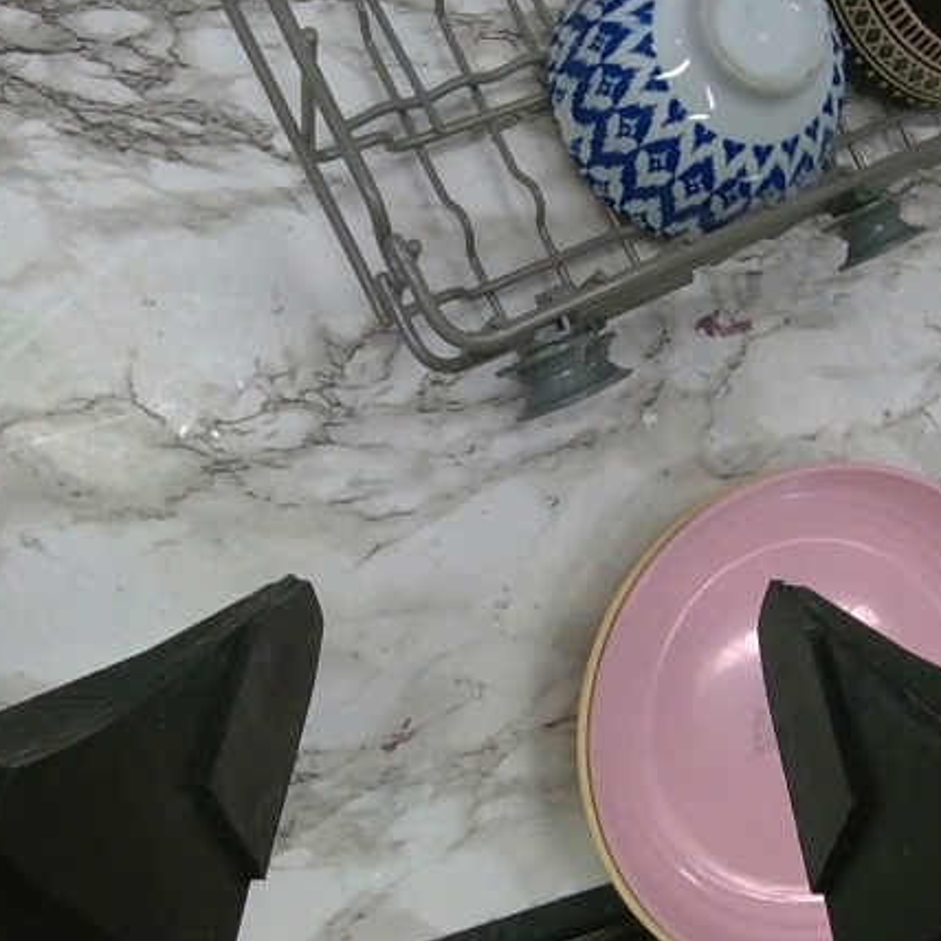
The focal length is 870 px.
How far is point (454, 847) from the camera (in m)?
0.316
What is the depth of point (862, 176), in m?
0.261
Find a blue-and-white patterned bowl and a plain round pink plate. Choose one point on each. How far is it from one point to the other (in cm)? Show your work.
Blue-and-white patterned bowl: at (693, 67), depth ≈ 28.1 cm
Plain round pink plate: at (680, 759), depth ≈ 33.0 cm
Offset in the image plane ≈ 24.2 cm
Depth offset = 33.0 − 28.1 = 4.9 cm
Straight-line distance = √(offset in the image plane² + depth offset²) = √(24.2² + 4.9²) = 24.7 cm
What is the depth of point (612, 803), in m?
0.307
